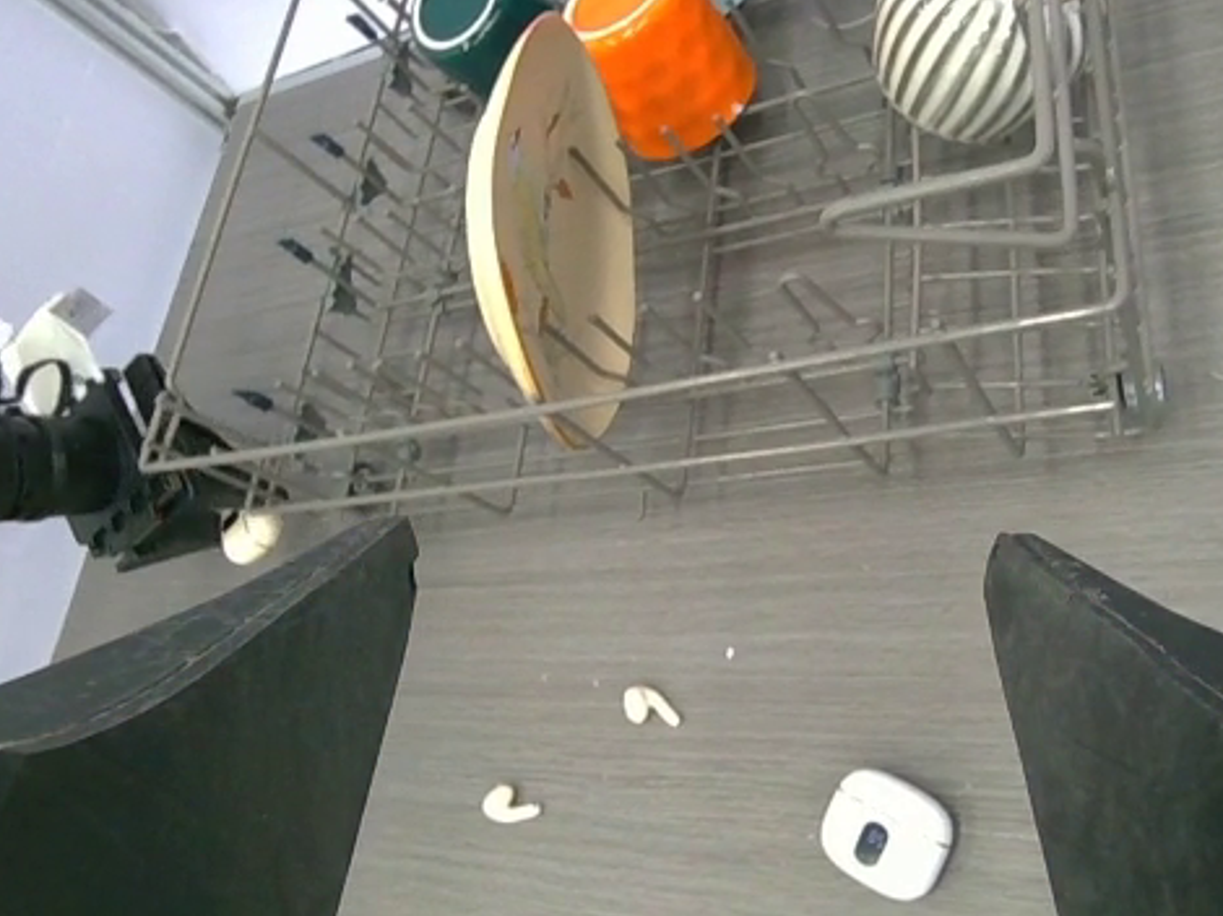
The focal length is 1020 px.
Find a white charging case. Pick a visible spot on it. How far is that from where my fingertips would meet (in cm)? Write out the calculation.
Where the fingertips would meet: pixel (695, 559), depth ~ 14.9 cm
White charging case: pixel (886, 834), depth ~ 42.4 cm
Forward = object depth - fingertip depth = 42.4 - 14.9 = 27.5 cm
Right of the fingertips ~ 7.5 cm
Down from the fingertips ~ 14.8 cm
Distance = sqrt(forward**2 + right**2 + down**2) = sqrt(27.5**2 + 7.5**2 + 14.8**2) = 32.1 cm
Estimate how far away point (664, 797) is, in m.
0.50
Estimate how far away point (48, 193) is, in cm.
86.5
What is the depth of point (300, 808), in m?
0.11
